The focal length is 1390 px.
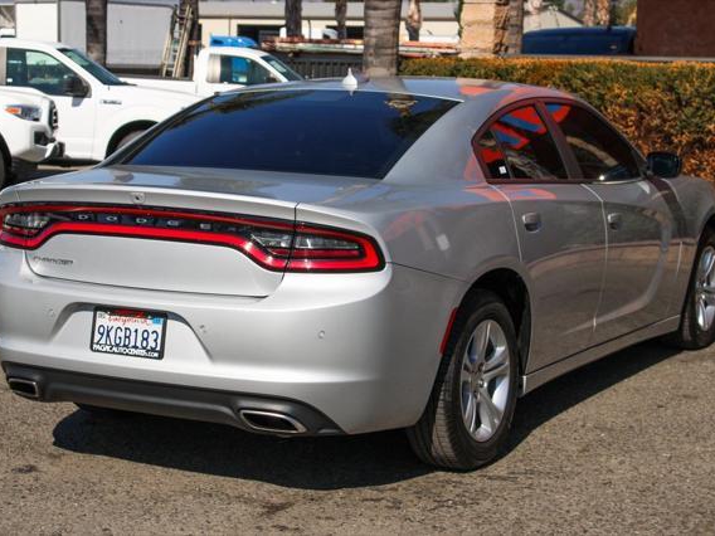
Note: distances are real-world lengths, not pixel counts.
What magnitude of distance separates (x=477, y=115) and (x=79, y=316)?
6.67 ft

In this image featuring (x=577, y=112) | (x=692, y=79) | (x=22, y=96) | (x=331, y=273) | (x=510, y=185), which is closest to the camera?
(x=331, y=273)

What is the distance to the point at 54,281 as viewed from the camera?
5.40m

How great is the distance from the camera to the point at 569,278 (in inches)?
251

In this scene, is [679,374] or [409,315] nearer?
[409,315]

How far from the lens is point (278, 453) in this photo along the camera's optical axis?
6.04 metres

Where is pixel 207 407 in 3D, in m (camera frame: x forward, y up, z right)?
(5.13, -0.51, -0.56)

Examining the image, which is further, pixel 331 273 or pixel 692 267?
pixel 692 267

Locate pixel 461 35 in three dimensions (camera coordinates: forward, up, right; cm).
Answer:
(1819, 304, 136)

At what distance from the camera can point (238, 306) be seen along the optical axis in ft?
16.4

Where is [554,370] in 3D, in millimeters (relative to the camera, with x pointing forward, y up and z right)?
(6478, -478, 918)

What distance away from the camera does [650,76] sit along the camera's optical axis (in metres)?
12.1

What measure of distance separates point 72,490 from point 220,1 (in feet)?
210

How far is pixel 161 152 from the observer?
6.12m

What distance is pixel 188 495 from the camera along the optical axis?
540cm

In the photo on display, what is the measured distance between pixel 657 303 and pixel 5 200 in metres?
3.66

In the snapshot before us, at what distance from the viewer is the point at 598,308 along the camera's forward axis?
265 inches

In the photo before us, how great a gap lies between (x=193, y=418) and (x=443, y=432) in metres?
1.02

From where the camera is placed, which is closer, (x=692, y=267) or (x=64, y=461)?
(x=64, y=461)

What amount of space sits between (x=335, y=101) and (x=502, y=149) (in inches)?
31.3

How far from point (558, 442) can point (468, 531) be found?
4.58 ft

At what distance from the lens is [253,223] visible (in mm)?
5011

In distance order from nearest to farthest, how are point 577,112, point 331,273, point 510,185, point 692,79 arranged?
point 331,273 → point 510,185 → point 577,112 → point 692,79
